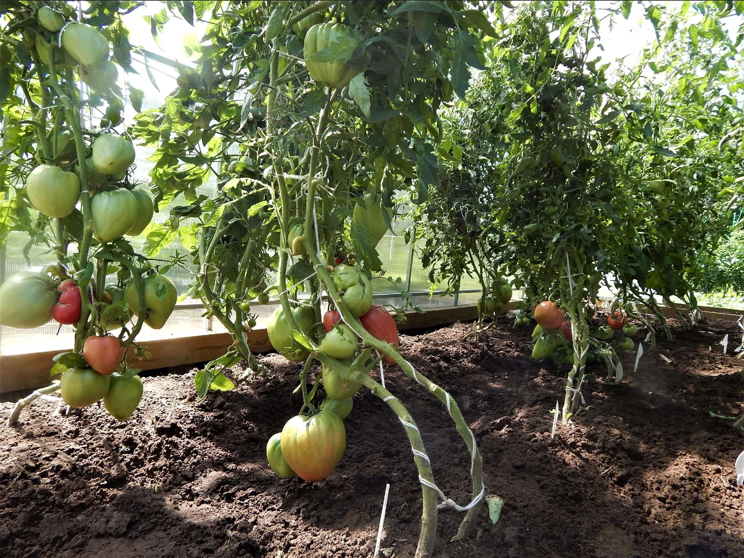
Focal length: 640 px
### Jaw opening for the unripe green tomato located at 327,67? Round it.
My estimate is 8 centimeters.

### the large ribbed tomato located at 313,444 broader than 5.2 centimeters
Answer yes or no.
Yes.

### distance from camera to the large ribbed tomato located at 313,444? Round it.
99 centimeters or so.

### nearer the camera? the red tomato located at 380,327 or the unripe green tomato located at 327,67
The unripe green tomato is nearer the lens.

